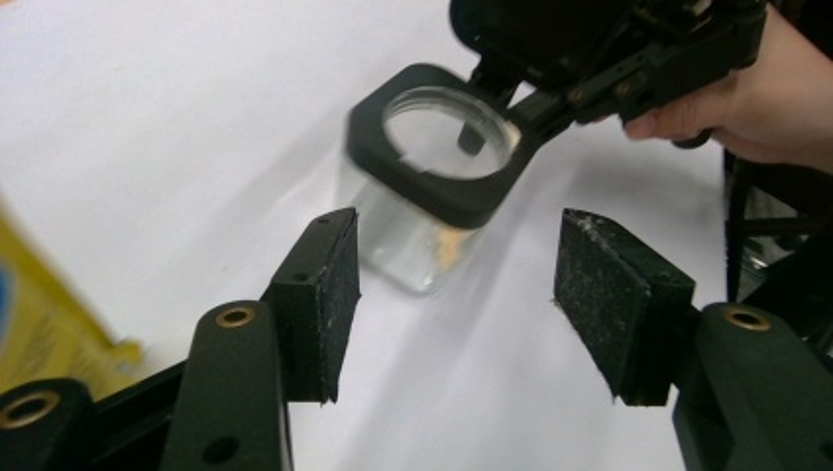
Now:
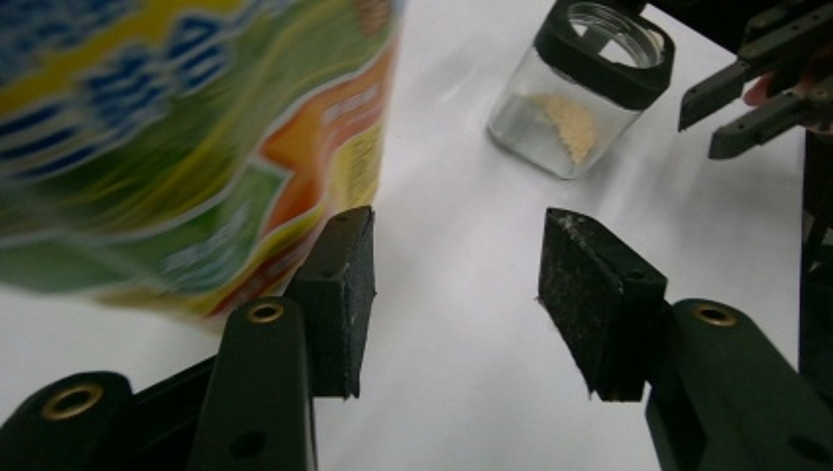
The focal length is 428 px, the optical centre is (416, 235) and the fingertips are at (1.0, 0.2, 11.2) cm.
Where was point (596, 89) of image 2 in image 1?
[416, 202]
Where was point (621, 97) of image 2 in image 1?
[451, 213]
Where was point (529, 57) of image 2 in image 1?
[346, 162]
